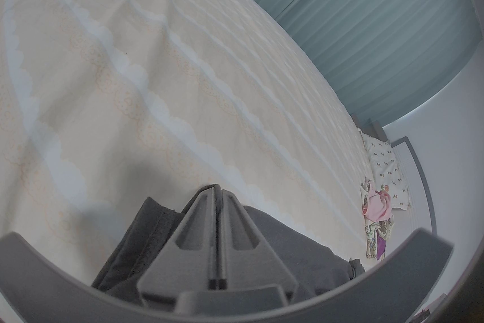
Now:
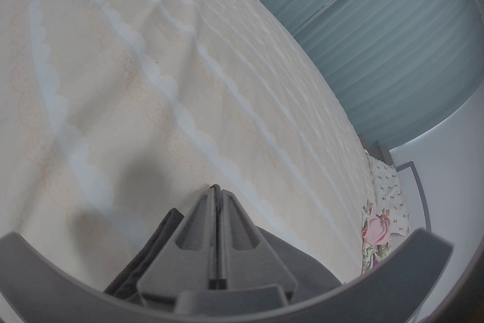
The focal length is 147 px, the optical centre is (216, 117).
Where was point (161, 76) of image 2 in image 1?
[131, 66]
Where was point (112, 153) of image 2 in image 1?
[84, 146]
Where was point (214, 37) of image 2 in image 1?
[189, 24]
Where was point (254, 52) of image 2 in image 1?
[233, 37]
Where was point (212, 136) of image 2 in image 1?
[188, 122]
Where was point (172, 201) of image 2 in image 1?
[148, 190]
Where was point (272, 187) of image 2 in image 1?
[259, 171]
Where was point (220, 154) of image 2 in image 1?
[197, 140]
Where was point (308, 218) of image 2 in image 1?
[303, 200]
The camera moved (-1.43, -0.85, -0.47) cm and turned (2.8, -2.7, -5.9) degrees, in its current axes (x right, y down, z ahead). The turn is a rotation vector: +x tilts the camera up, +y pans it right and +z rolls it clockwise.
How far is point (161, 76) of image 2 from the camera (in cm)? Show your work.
In image 1: (131, 66)
Lens distortion: too large to triangulate
Depth ≈ 11.7 cm
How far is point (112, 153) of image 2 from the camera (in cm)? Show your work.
In image 1: (84, 146)
Lens distortion: too large to triangulate
Depth ≈ 7.6 cm
